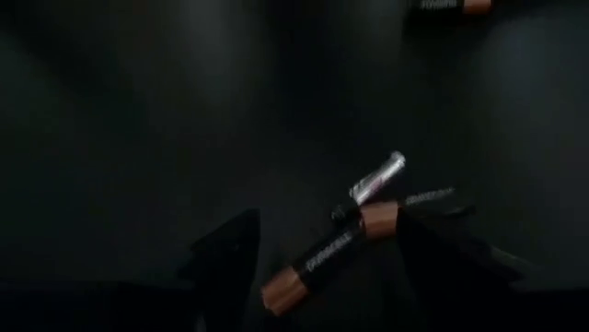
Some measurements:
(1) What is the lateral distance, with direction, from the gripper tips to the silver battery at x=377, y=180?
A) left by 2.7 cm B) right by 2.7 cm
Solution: B) right by 2.7 cm
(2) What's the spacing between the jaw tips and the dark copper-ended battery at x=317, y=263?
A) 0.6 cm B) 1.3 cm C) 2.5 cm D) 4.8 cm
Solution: C) 2.5 cm
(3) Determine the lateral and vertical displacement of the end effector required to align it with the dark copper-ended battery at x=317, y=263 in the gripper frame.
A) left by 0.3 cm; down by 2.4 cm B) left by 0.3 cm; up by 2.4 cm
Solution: A) left by 0.3 cm; down by 2.4 cm
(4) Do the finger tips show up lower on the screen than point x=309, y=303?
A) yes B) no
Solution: B) no
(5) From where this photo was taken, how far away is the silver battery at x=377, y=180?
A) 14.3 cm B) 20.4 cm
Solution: A) 14.3 cm
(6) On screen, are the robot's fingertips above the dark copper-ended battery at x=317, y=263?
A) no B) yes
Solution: B) yes
